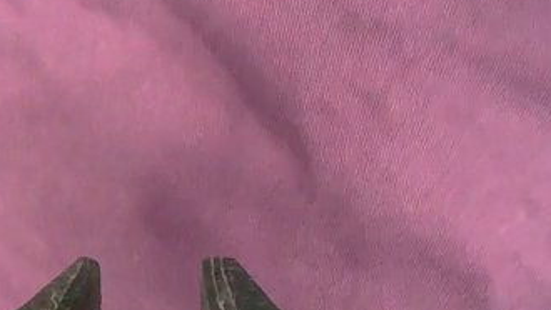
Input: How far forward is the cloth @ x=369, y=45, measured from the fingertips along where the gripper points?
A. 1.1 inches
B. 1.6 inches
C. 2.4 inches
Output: B
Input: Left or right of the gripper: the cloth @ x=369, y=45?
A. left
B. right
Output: B
